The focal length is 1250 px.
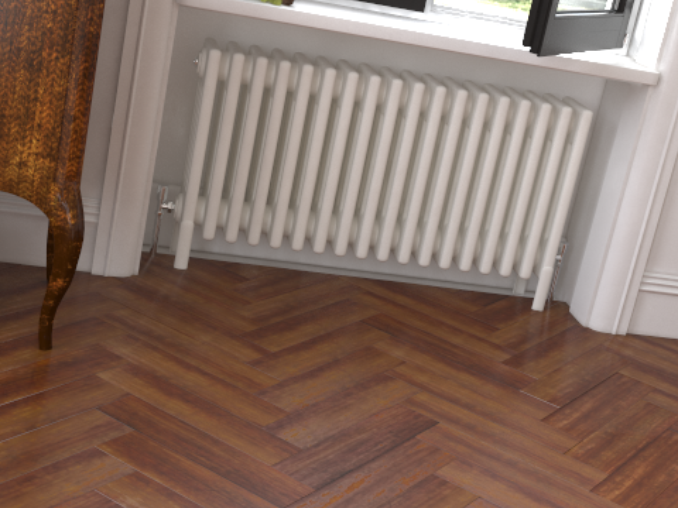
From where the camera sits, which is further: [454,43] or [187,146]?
[187,146]

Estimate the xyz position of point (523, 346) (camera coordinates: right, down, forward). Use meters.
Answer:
(0.59, 0.30, 4.00)

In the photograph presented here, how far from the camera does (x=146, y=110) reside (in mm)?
3731

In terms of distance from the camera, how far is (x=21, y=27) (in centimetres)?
299

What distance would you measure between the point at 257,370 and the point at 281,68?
1014 mm

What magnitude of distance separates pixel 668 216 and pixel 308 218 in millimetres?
1214

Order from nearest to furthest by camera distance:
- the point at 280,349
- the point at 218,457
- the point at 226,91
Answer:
the point at 218,457 → the point at 280,349 → the point at 226,91

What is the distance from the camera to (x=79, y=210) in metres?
3.17

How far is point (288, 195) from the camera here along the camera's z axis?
4.05 metres

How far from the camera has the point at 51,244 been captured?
3.69 metres

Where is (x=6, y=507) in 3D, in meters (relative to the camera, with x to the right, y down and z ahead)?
(-0.68, 0.52, 2.57)

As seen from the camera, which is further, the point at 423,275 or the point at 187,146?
the point at 423,275

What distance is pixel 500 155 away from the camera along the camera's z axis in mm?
4218

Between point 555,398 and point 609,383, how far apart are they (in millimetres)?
284

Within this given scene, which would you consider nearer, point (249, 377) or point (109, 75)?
point (249, 377)

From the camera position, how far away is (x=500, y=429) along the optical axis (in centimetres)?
337

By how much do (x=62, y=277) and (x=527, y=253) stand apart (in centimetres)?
173

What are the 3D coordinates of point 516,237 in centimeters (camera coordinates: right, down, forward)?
(60, -6, 425)

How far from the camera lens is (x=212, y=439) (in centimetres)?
301

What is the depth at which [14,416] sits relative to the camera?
2.93 meters

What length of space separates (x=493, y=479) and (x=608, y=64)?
59.3 inches

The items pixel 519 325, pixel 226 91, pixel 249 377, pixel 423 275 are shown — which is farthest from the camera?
pixel 423 275

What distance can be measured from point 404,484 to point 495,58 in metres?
1.66
